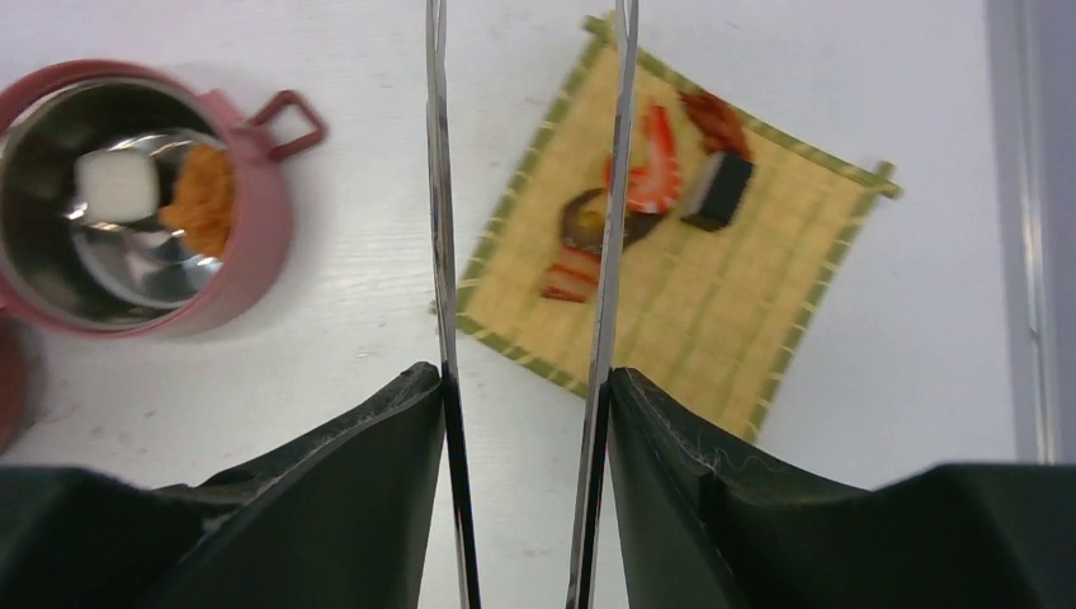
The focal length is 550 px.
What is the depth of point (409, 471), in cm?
10.7
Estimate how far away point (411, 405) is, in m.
0.109
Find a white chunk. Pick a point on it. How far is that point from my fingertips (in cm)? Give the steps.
Where the fingertips would meet: pixel (522, 371), depth ≈ 14.9 cm
White chunk: pixel (117, 187), depth ≈ 31.2 cm
Ahead = object depth - fingertip depth = 31.2 - 14.9 = 16.3 cm
Right of the fingertips ≈ -23.6 cm
Down from the fingertips ≈ -8.5 cm
Straight-line distance = √(ahead² + right² + down²) = √(16.3² + (-23.6)² + (-8.5)²) = 29.9 cm
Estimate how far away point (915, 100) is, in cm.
37.4
